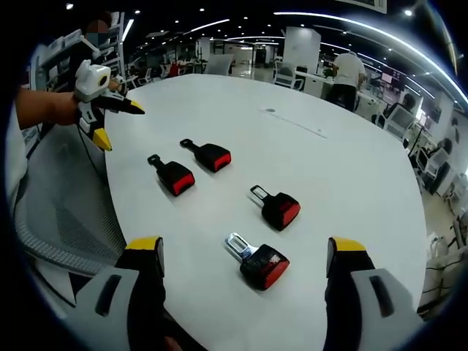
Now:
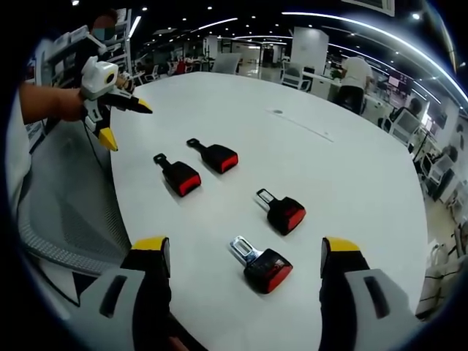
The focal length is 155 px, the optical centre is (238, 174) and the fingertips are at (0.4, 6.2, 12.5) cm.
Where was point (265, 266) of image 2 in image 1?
[260, 262]
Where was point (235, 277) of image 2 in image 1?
[232, 274]
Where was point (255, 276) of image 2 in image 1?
[251, 273]
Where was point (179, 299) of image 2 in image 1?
[177, 300]
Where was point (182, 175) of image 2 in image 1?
[176, 175]
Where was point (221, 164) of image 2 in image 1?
[214, 162]
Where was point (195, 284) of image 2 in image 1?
[191, 283]
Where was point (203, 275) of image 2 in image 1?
[199, 273]
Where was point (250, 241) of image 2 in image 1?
[245, 238]
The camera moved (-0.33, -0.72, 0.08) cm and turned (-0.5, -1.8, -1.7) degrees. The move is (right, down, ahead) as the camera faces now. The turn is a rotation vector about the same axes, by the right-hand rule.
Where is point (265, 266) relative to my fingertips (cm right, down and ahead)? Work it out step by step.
Match in image 1: (260, 262)
Lens distortion: too large to triangulate
Depth ≈ 16.6 cm
Right of the camera ≈ 3.3 cm
Down from the camera ≈ 11.3 cm
Offset = (right, down, depth) - fingertips = (3.3, 11.3, 16.6) - (0.4, 6.2, 12.5) = (2.9, 5.1, 4.1) cm
Between the fingers? no
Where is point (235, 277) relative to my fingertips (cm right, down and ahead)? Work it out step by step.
Match in image 1: (232, 274)
Lens distortion: too large to triangulate
Depth ≈ 17.4 cm
Right of the camera ≈ -0.3 cm
Down from the camera ≈ 13.7 cm
Offset = (right, down, depth) - fingertips = (-0.3, 13.7, 17.4) - (0.4, 6.2, 12.5) = (-0.7, 7.5, 4.9) cm
Between the fingers? no
